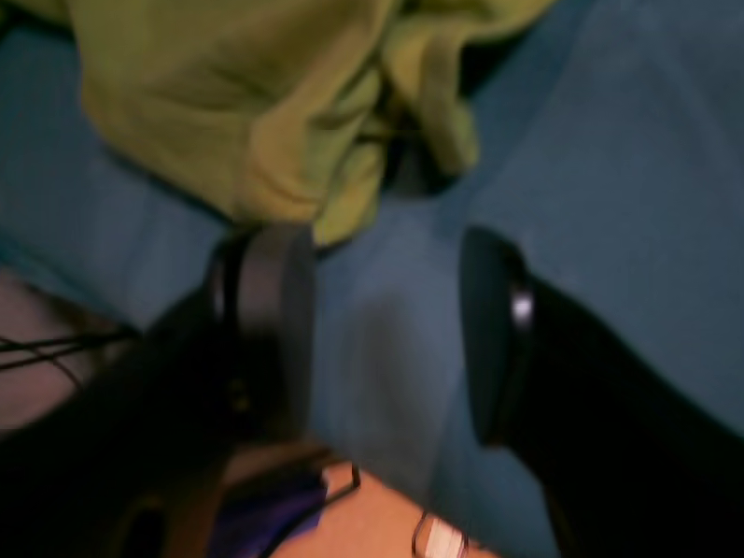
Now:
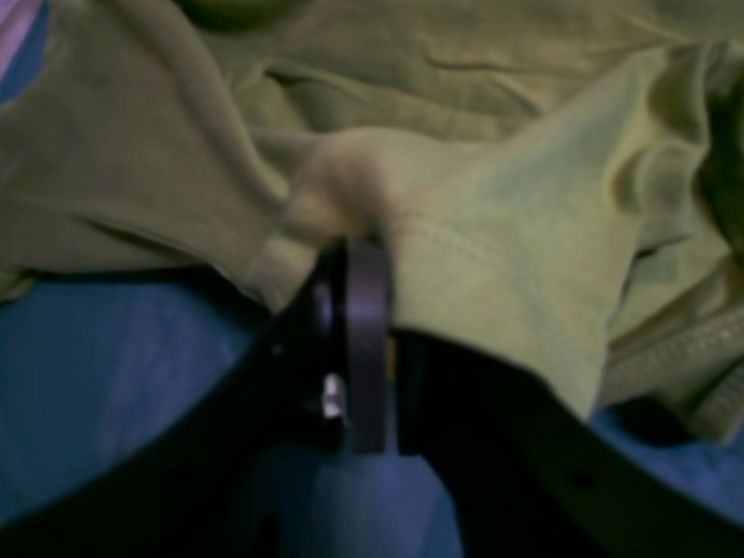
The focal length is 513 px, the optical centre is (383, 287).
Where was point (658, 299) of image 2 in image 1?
out of view
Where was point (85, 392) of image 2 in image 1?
[78, 136]
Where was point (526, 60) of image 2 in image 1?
out of view
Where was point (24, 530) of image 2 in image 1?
on the gripper
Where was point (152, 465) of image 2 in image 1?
on the gripper
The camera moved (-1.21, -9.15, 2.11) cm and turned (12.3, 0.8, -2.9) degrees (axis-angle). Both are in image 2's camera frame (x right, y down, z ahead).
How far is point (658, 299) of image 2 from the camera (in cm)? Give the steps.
In image 1: out of view, so can't triangulate
Depth by eye ~ 13.0 cm
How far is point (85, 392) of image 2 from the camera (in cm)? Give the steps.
In image 1: (78, 136)
Lens distortion: small
Without the rotation = (78, 136) rotated by (-12.3, -0.8, 2.9) degrees = (86, 235)
Parallax in y = 235 - 392 = -157 px
Pixels from centre = 235 - 287 = -52 px
Depth = (focal length * move down - pixels from centre * move ahead) / parallax = (513 * (-9.15) - (-52) * 2.11) / (-157) = (-4693.95 - (-109.72)) / (-157) = -4584.23 / (-157) = 29.2 cm
